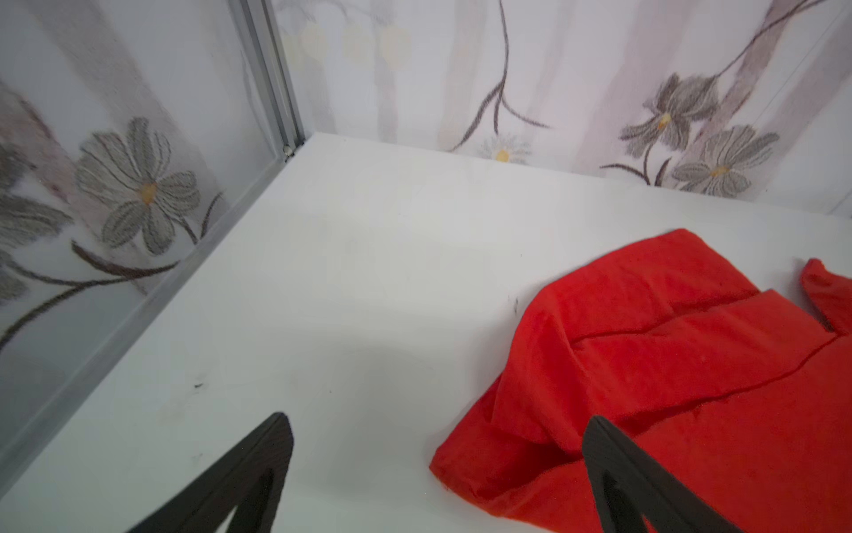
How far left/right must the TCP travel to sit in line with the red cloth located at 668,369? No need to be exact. 18 cm to the right
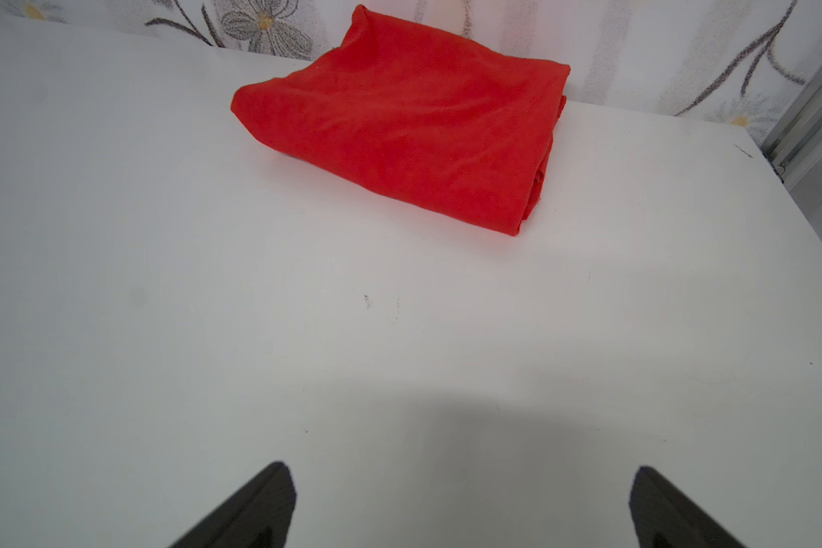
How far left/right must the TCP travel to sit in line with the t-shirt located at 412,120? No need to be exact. 3 cm to the left
